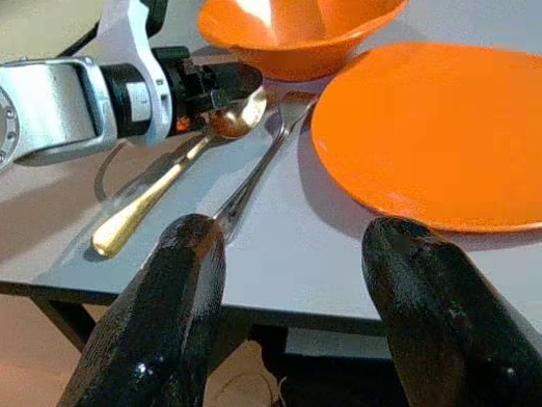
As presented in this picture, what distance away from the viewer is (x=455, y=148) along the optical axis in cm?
27.3

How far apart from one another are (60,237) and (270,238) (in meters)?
0.142

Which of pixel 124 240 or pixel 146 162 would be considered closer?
pixel 124 240

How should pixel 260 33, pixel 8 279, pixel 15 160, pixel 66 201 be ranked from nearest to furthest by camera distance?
1. pixel 15 160
2. pixel 8 279
3. pixel 66 201
4. pixel 260 33

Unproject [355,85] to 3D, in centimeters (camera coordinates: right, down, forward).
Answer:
(6.9, -9.6, 34.2)

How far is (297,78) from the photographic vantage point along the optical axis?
0.376 metres

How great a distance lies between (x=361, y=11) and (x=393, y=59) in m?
0.076

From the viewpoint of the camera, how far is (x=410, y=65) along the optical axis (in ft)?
1.161

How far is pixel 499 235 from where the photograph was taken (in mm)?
219

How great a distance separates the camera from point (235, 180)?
0.950 ft

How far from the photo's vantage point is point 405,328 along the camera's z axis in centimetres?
7.9

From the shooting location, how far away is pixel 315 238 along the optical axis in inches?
9.40

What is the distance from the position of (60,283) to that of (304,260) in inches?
5.65

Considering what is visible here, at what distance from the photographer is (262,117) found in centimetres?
34.4

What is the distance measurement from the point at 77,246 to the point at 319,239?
0.504 feet

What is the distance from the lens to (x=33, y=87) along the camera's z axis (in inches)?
8.12

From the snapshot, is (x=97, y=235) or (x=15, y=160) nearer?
(x=15, y=160)

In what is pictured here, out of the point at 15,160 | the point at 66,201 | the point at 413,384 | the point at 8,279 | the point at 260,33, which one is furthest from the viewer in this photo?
the point at 260,33

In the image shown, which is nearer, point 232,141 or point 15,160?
point 15,160

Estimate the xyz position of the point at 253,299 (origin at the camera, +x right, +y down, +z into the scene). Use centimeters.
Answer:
(-0.9, 4.9, 21.5)

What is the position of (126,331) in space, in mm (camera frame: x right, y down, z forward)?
(-21, 19, 61)

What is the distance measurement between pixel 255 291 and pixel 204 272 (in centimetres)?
14.5

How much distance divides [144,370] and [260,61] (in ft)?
1.071
